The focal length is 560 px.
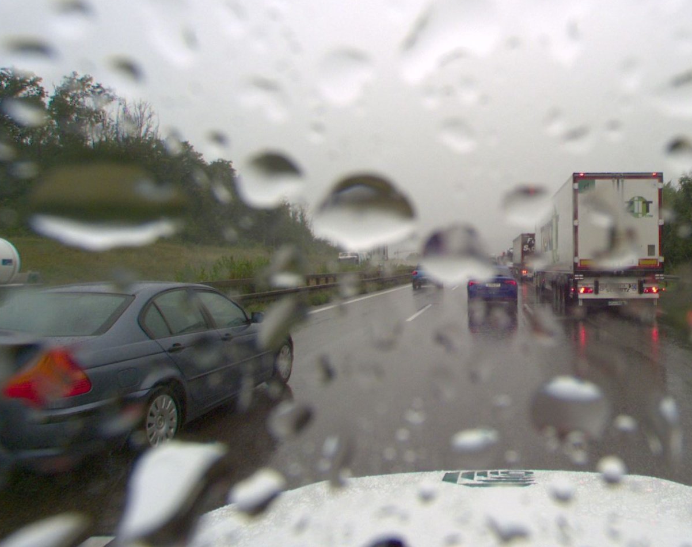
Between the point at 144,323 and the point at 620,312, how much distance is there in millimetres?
37691

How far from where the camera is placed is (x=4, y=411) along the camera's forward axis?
3.96m

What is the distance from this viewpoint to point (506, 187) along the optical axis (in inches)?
1719

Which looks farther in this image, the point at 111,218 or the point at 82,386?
the point at 111,218

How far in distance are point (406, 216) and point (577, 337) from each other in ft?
92.3

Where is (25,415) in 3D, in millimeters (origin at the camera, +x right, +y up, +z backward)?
(-1827, -833, -3952)

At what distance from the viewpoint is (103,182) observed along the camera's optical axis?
8382 centimetres

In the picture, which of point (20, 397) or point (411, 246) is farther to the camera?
point (411, 246)

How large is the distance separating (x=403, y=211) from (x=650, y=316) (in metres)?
19.5

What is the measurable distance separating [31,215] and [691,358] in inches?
2949

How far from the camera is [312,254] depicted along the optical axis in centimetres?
4256

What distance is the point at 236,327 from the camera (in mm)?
6408

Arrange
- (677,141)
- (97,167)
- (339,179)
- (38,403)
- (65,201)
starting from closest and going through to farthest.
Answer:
(38,403), (677,141), (339,179), (65,201), (97,167)

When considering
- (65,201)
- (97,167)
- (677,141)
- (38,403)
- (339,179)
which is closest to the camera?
(38,403)

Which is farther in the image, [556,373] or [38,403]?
[556,373]

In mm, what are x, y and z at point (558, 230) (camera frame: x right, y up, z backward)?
(6132, 1213, -15039)

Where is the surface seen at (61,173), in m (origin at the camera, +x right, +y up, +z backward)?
(-36.63, 13.56, -87.28)

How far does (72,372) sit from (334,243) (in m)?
38.6

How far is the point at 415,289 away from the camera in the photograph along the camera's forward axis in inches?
1353

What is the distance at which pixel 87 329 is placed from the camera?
157 inches

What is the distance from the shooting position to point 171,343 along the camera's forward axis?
5.11 meters

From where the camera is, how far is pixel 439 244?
41940 millimetres

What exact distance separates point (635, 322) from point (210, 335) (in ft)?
121
